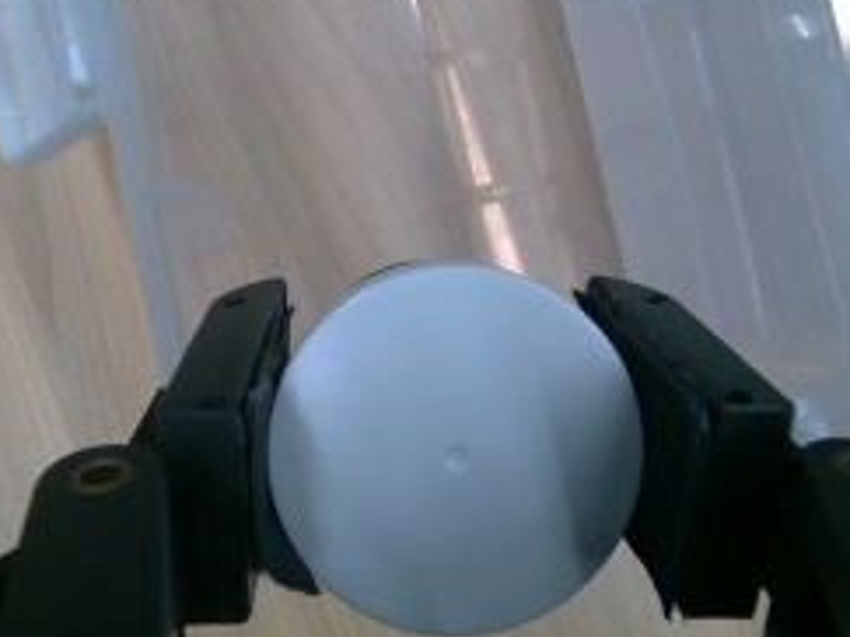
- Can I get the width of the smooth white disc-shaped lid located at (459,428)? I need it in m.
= 0.036
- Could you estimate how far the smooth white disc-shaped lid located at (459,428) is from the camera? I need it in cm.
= 7.2
